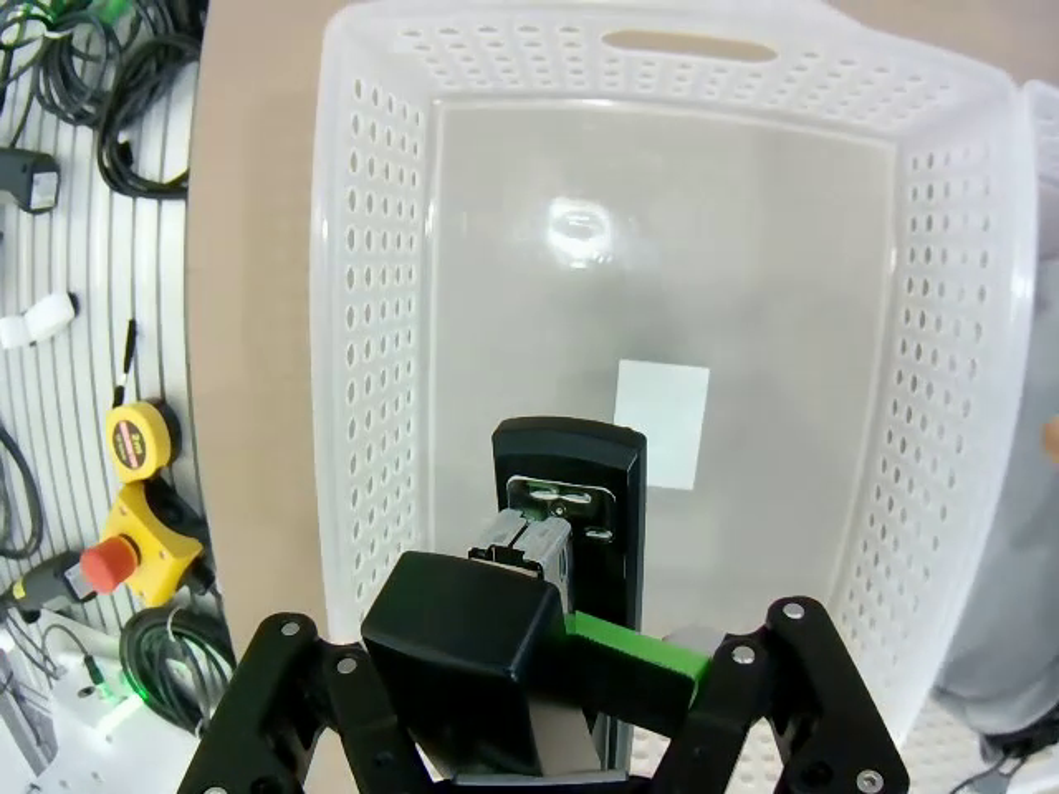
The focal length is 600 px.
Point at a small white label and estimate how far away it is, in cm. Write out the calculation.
Position in the image: (662, 424)
Opposite edges: (652, 487), (664, 364)
Apparent size = sqrt((664 - 652)**2 + (487 - 364)**2) = 124 px
Physical size ~ 5.0 cm
Distance from the camera = focal length * physical size / apparent size = 600 * 5.0 / 124 = 24.2 cm
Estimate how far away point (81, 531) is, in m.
0.472
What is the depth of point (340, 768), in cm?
31.3
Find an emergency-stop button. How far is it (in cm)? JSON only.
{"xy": [116, 554], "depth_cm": 37.0}
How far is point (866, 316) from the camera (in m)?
0.211
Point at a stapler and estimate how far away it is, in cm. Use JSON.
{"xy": [571, 483], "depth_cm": 12.3}
